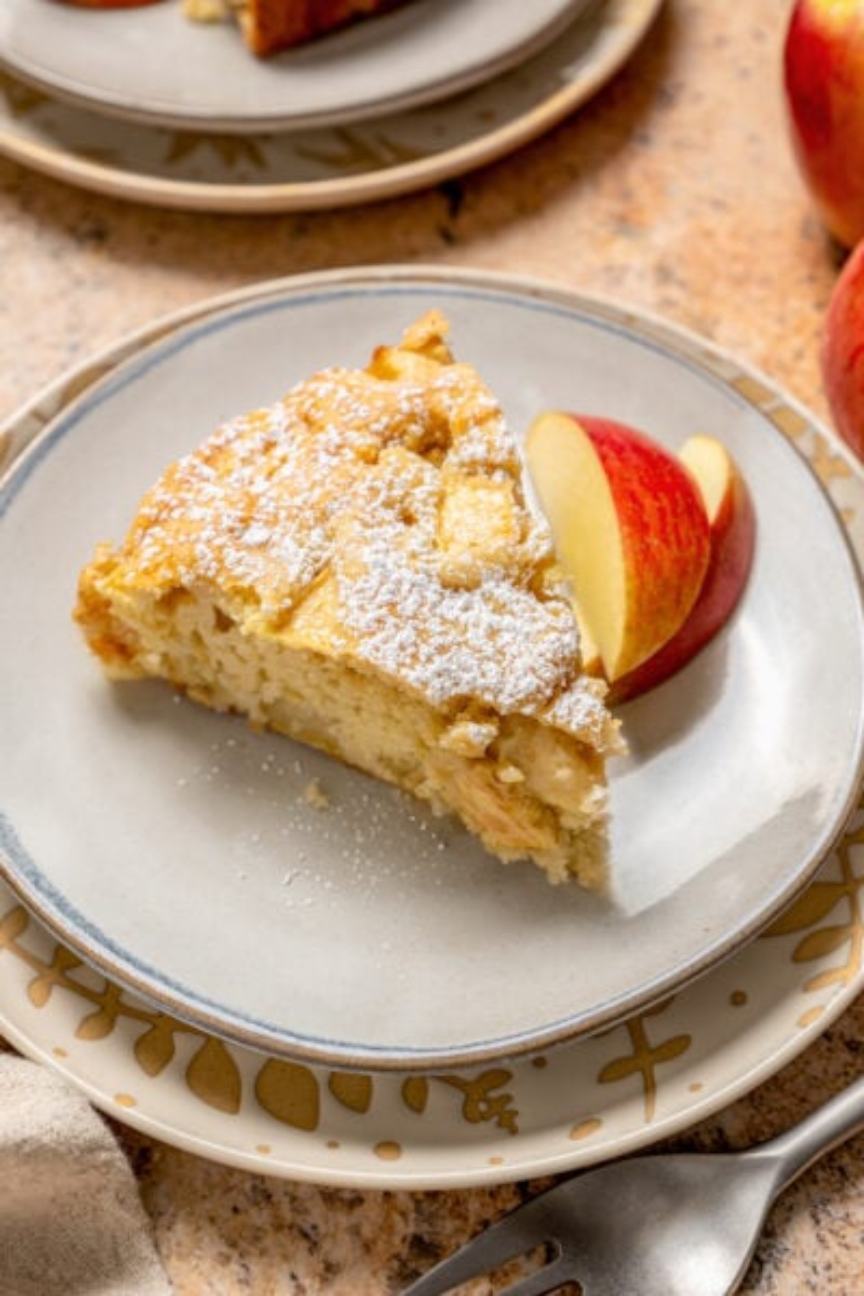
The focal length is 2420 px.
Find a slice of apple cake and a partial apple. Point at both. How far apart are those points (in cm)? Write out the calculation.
Slice of apple cake: pixel (374, 601), depth ~ 49.0 cm
Partial apple: pixel (621, 530), depth ~ 51.2 cm
Gap across the image ~ 5.4 cm
Depth gap = 51.2 - 49.0 = 2.2 cm
Distance = sqrt(gap across the image**2 + depth gap**2) = sqrt(5.4**2 + 2.2**2) = 5.8 cm
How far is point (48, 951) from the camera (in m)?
0.49
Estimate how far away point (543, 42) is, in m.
0.62
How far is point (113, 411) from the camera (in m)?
0.55
